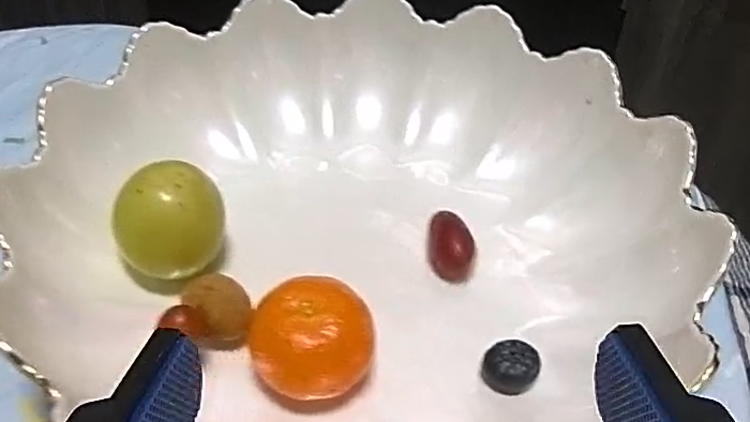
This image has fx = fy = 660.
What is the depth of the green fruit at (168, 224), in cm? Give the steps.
Physical size ≈ 4.7 cm
Opposite edges: (168, 161), (168, 280)
Size in pixels = 280 − 161 = 119 px
Depth = focal length × physical size ÷ size in pixels = 660 × 4.7 ÷ 119 = 26.1 cm
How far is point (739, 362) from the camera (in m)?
0.245
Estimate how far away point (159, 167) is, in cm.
25.3
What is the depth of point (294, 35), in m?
0.340
